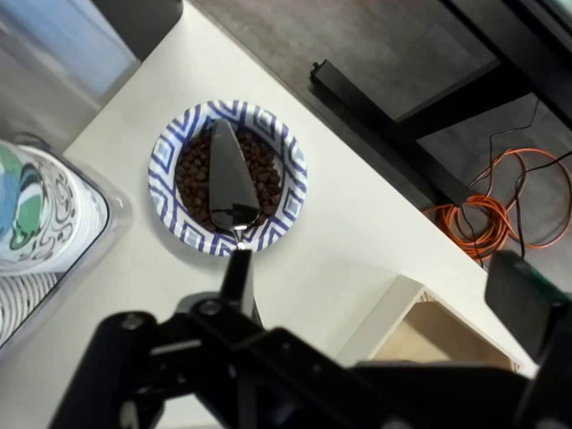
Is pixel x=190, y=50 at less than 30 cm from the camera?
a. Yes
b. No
b
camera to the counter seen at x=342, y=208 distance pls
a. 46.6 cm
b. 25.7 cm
a
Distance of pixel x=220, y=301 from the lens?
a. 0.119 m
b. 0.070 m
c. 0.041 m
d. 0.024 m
a
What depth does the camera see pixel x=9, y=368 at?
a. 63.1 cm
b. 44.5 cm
b
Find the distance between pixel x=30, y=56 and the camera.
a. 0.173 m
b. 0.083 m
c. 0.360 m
c
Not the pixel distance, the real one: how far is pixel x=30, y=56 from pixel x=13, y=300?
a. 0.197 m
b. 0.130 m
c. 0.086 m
a
